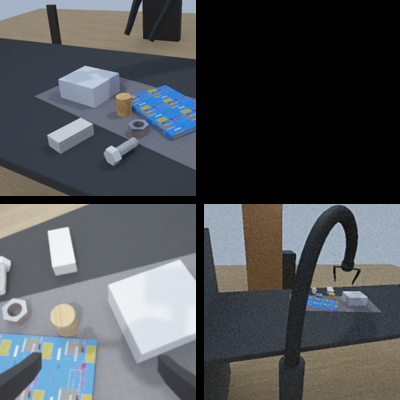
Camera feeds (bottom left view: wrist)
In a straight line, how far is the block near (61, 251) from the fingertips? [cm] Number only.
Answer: 27.3
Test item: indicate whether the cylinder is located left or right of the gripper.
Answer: left
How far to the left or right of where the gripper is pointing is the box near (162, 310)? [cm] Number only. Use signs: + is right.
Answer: 8.6
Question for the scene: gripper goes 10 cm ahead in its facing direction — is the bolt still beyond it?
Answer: yes
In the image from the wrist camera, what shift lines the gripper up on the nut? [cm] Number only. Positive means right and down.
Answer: (-14.8, -1.9)
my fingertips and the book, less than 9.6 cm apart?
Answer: no
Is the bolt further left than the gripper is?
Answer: yes
